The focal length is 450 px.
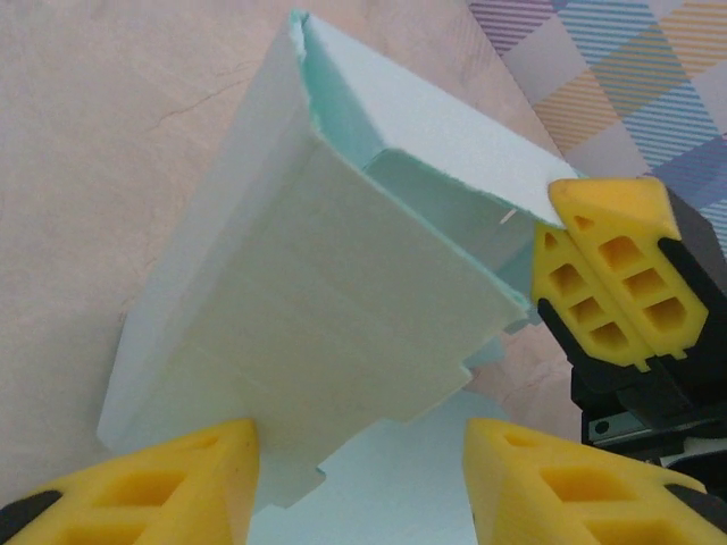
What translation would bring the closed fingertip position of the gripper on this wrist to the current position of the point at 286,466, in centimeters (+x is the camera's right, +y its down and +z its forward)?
(-1.6, 0.8, 0.6)

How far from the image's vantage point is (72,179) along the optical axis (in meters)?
0.140

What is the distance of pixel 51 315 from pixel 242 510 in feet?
0.265

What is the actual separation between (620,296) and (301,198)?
0.121 meters

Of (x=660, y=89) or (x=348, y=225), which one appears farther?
(x=660, y=89)

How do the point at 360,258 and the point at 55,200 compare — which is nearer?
the point at 360,258

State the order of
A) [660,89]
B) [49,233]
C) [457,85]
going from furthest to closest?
[660,89], [457,85], [49,233]

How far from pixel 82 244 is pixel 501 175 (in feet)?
0.409

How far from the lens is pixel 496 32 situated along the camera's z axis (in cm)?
65.3

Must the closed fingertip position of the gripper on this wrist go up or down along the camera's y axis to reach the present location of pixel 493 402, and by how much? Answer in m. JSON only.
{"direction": "down", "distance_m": 0.039}

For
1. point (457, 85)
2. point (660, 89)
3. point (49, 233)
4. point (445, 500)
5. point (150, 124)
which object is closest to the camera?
point (49, 233)

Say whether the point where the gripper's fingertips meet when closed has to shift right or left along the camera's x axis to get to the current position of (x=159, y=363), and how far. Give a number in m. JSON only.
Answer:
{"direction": "left", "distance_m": 0.038}

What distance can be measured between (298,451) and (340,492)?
0.259 ft

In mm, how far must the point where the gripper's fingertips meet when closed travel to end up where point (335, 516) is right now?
83

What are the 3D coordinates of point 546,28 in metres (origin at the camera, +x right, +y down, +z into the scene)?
(0.268, -0.346, 0.623)

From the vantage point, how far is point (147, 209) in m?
0.154

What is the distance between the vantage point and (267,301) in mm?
75

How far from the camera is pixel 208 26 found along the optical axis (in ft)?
0.702

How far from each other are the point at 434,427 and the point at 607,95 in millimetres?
617

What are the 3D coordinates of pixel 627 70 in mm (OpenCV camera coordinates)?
(370, -278, 603)

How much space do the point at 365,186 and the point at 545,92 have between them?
70.7cm

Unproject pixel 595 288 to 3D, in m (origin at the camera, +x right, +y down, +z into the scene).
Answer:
(0.079, 0.005, 0.146)

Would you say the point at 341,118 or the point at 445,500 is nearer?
the point at 341,118

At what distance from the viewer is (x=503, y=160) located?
129mm

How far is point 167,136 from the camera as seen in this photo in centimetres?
17.2

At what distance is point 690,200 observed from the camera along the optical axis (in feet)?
2.109

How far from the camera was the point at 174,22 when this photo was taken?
0.199m
